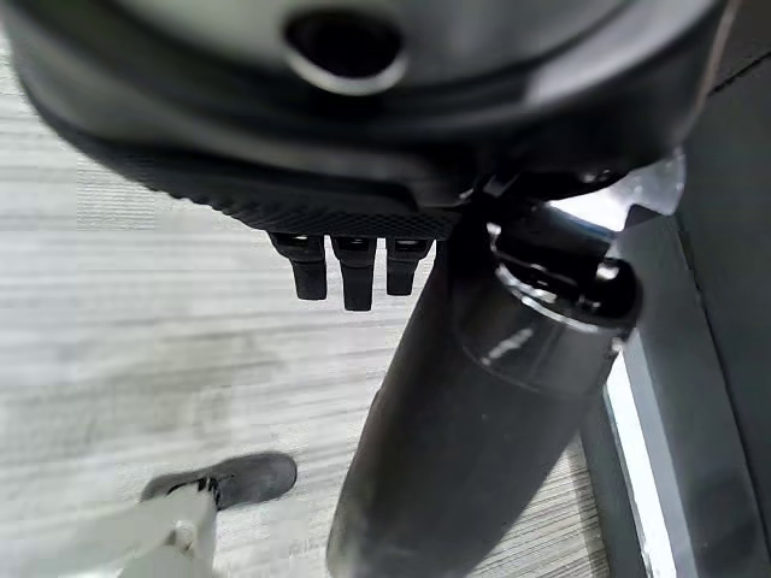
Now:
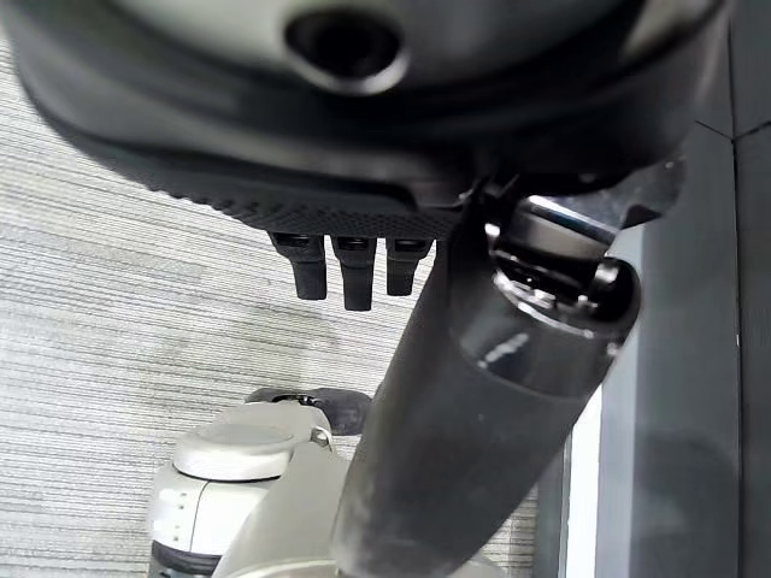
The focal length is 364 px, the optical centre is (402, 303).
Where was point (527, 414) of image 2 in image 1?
on the gripper
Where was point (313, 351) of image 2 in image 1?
hidden
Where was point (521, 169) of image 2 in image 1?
on the gripper
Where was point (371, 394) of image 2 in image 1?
hidden
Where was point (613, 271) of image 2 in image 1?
on the gripper
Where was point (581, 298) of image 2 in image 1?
on the gripper
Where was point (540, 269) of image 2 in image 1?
on the gripper
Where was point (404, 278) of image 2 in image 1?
on the gripper
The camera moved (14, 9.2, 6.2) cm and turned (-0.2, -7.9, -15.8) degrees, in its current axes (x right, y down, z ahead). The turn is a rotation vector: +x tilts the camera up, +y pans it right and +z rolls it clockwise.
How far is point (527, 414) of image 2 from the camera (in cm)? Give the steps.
Same point in image 1: it moves with the camera, so can't triangulate
Estimated depth ~ 6.5 cm
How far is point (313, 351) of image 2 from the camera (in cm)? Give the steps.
Same point in image 1: hidden, so can't triangulate
Estimated depth ~ 58.4 cm
